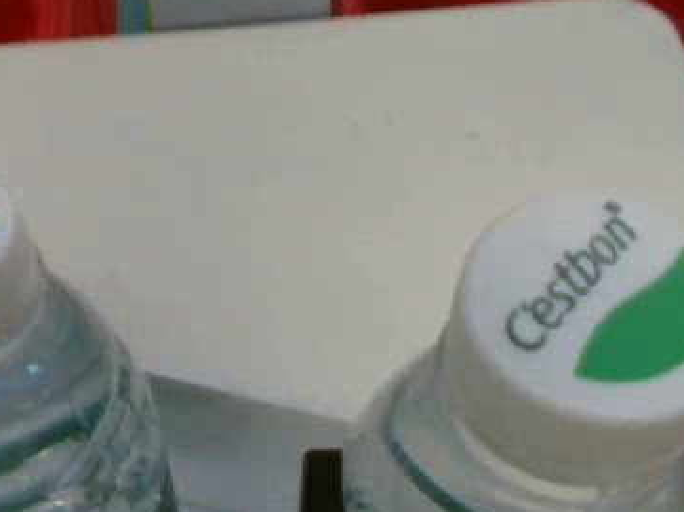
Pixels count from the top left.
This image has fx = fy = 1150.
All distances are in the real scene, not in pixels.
the spot at pixel (195,153) distance from the spot at pixel (124,25) - 513 mm
the spot at pixel (442,280) distance from the spot at pixel (675,347) - 303 mm
the spot at pixel (583,383) distance from the spot at pixel (658,65) - 401 mm
estimated depth of the spot at pixel (442,280) - 433 mm
farther item, the spot at pixel (195,153) vs the spot at pixel (675,347) - the spot at pixel (195,153)
larger camera distance the spot at pixel (658,65) or the spot at pixel (124,25) - the spot at pixel (124,25)
